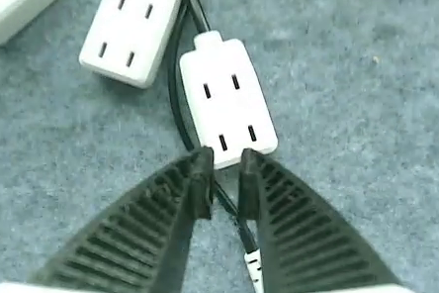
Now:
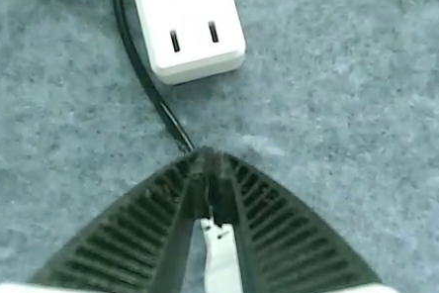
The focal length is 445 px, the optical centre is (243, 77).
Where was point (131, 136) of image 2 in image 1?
hidden
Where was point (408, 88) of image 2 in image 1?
[411, 161]
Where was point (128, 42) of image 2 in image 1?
[185, 136]
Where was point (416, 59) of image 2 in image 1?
[417, 137]
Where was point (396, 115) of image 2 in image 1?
[403, 183]
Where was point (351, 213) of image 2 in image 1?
hidden
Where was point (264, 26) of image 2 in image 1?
[291, 116]
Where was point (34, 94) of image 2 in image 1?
[114, 179]
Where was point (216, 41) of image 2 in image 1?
[254, 139]
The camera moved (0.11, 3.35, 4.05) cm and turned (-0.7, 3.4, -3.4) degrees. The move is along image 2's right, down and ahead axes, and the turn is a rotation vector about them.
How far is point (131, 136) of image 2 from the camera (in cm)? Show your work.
In image 1: hidden, so can't triangulate
Depth by eye ≈ 14.9 cm
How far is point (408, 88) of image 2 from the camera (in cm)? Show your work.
In image 1: (411, 161)
Lens distortion: small
Corrected for the turn = (411, 161) rotated by (0.7, -3.4, 3.4) degrees = (376, 163)
Shift in y = 163 - 88 = 75 px
Pixels from centre = 163 - 77 = 86 px
Depth = (focal length * move down - pixels from centre * move ahead) / shift = (445 * 3.35 - 86 * 4.05) / 75 = (1490.75 - 348.3) / 75 = 1142.45 / 75 = 15.2 cm
